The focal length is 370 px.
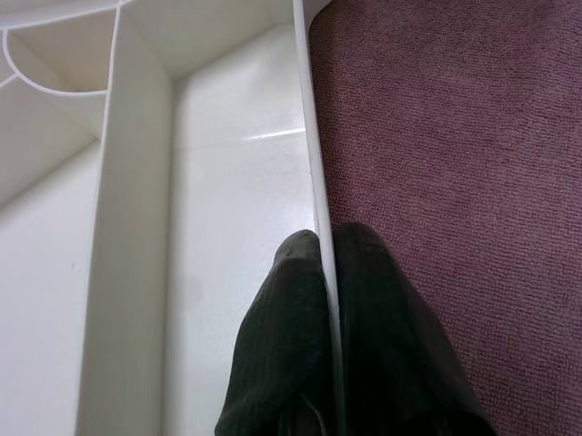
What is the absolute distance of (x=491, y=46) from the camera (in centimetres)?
13.2

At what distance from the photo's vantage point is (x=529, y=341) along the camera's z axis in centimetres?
10.0

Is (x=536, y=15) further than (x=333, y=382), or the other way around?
(x=536, y=15)

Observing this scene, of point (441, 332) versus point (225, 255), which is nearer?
point (441, 332)

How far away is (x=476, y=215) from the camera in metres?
0.115

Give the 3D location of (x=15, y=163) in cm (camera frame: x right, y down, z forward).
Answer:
(-12.2, -2.4, 15.9)

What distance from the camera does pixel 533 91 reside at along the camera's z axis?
12.4 centimetres

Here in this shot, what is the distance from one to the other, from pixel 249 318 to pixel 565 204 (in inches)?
4.01

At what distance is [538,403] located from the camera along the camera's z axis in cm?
9.5

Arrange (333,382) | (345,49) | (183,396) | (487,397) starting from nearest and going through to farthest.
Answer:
(333,382) → (487,397) → (183,396) → (345,49)

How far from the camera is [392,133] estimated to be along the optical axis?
13.0 cm

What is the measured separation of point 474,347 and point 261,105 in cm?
11.8

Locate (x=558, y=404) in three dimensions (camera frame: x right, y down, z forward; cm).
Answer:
(6.7, 4.8, 9.4)

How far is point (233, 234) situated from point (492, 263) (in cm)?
8.6

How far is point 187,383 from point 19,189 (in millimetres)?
123

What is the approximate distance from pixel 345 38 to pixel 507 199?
3.45 inches

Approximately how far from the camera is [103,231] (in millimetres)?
103

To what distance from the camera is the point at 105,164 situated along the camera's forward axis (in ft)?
0.374

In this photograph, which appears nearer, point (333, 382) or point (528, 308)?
point (333, 382)

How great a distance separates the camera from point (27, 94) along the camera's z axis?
0.144m

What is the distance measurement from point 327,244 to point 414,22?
113 mm

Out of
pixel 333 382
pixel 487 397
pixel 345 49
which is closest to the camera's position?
pixel 333 382

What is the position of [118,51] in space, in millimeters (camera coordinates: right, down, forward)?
(-65, -61, 134)
